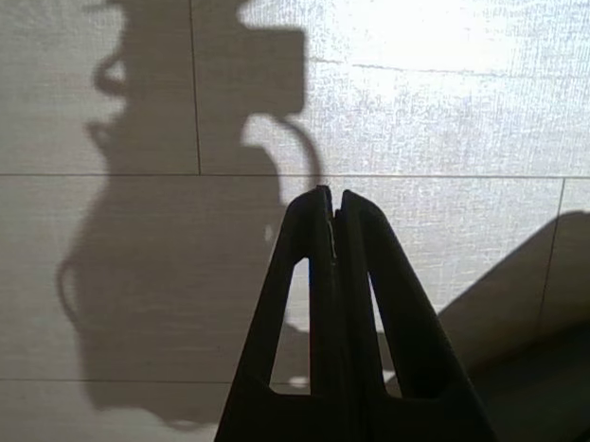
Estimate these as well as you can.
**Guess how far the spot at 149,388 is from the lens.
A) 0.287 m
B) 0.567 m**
B

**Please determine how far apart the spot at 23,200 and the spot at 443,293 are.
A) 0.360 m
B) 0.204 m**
A

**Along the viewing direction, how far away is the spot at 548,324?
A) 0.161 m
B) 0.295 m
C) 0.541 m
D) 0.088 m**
C

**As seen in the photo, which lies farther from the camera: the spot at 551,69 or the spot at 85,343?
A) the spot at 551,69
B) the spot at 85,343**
B

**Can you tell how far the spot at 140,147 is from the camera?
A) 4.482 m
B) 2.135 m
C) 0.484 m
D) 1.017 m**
C

